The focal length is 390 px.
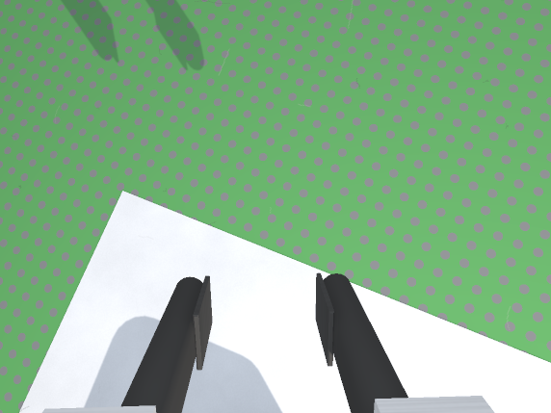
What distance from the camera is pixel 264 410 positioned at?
21.1cm

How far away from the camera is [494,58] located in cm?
23.6

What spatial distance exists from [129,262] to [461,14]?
256 mm

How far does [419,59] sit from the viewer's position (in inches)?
9.48

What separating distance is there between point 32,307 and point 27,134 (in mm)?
115

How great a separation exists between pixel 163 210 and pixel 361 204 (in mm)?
120

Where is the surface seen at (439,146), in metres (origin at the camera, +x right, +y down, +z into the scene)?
(0.096, -0.035, 0.229)

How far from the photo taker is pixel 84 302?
233 millimetres

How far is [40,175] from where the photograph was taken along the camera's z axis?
0.253m

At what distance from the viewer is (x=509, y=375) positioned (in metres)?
0.202

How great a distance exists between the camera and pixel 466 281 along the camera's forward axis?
0.213m

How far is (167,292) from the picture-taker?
22.9 centimetres

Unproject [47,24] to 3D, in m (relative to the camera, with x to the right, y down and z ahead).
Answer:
(-0.163, -0.130, 0.275)

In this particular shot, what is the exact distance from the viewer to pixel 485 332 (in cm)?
20.7

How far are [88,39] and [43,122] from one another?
0.066 m

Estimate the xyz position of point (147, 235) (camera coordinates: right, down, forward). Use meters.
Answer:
(-0.079, 0.018, 0.237)
